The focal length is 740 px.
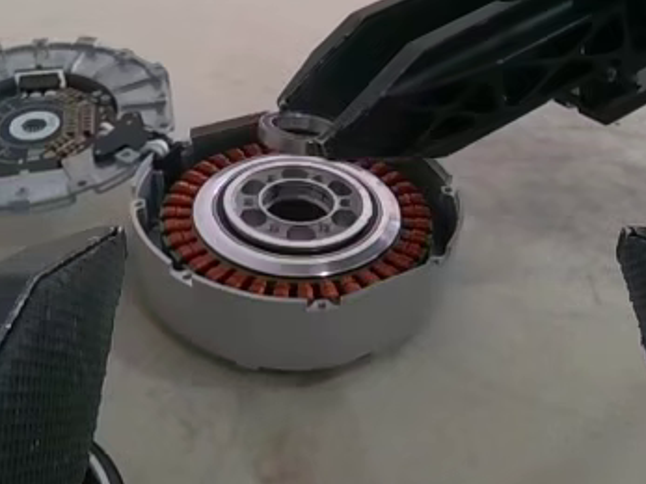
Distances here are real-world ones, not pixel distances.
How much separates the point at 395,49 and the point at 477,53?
3.2 centimetres

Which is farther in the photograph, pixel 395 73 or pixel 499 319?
pixel 499 319

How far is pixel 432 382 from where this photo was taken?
18.9 cm

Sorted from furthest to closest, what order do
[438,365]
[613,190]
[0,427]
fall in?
[613,190]
[438,365]
[0,427]

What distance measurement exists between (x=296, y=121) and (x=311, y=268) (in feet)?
0.119

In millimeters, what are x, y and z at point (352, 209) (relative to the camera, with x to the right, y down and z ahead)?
(8, -9, 204)

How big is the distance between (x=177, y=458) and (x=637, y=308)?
0.347 feet

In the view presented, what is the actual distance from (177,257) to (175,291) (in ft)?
0.040

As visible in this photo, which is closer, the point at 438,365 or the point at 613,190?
the point at 438,365

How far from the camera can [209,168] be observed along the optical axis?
220mm

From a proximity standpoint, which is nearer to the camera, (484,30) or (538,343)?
(484,30)

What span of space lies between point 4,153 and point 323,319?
0.116 m

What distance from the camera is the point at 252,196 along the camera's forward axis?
206 mm

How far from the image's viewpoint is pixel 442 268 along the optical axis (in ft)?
0.616

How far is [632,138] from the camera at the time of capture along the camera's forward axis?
0.297m

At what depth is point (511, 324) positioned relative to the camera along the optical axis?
8.16 inches

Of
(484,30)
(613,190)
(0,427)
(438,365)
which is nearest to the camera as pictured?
(0,427)

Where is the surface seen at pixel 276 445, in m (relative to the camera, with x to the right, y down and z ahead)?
(-0.011, 0.046, 0.171)

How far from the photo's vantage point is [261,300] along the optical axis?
0.552ft

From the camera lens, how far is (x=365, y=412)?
0.180 meters

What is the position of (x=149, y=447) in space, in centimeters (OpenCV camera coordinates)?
(-3.9, 4.6, 16.8)

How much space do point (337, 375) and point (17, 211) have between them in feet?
0.315

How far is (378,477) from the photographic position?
0.165 m
